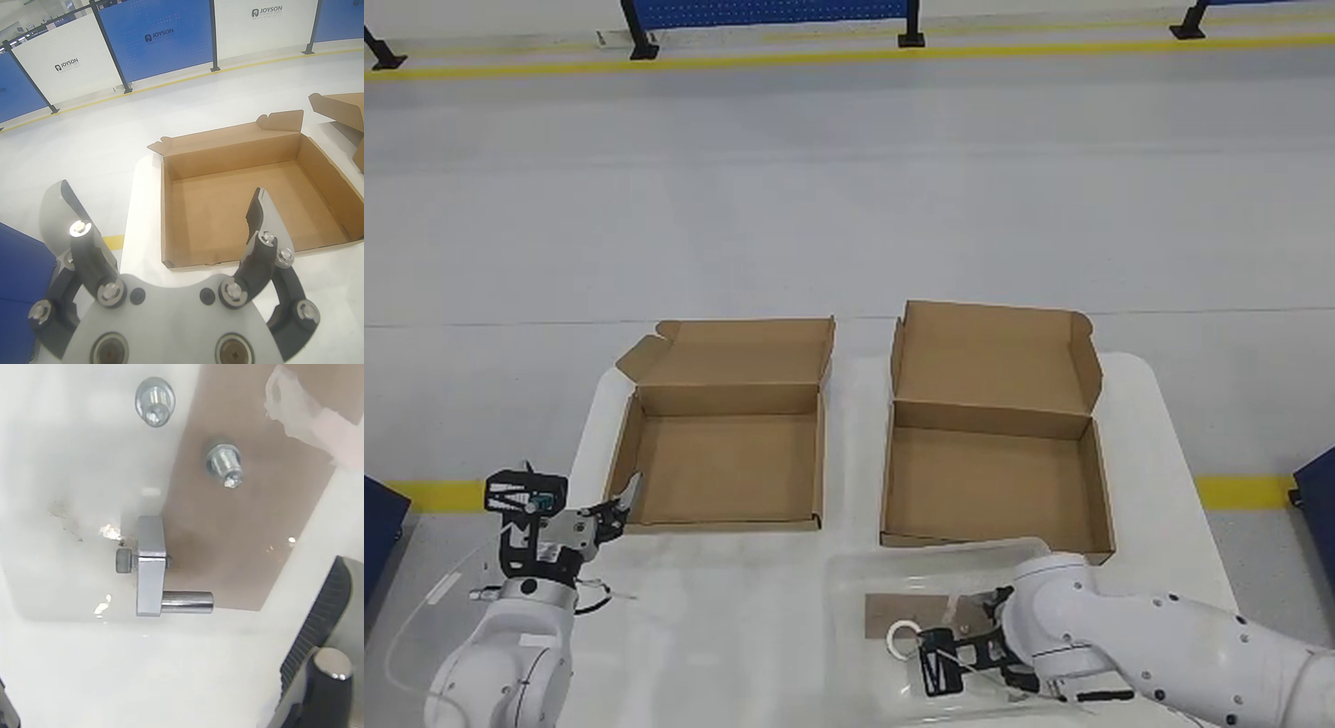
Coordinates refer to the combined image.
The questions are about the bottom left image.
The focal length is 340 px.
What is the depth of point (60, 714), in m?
0.248
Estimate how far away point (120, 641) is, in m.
0.192
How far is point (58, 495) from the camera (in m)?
0.131
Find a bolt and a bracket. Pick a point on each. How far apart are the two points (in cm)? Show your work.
Bolt: at (154, 403), depth ≈ 11.0 cm
Bracket: at (151, 576), depth ≈ 13.4 cm
Gap across the image ≈ 5.8 cm
Depth gap = 13.4 − 11.0 = 2.4 cm
Straight-line distance = √(gap across the image² + depth gap²) = √(5.8² + 2.4²) = 6.3 cm
